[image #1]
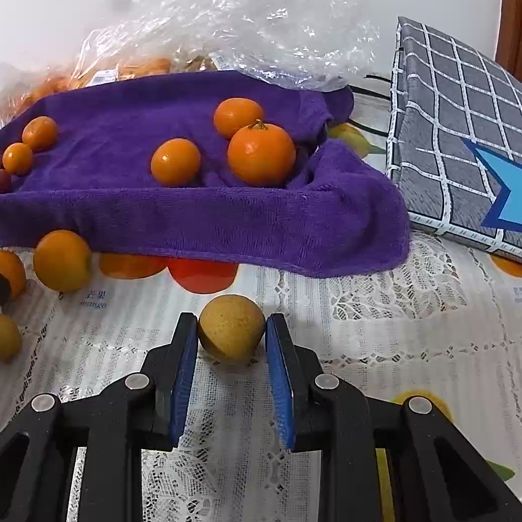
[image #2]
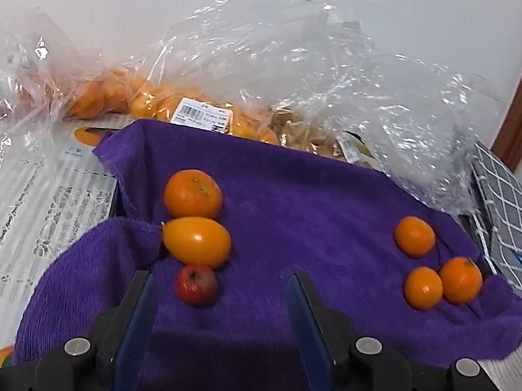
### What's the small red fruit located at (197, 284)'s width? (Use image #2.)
0.9 inches.

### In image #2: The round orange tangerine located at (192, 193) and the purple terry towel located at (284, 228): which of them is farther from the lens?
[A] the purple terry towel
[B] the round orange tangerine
[A] the purple terry towel

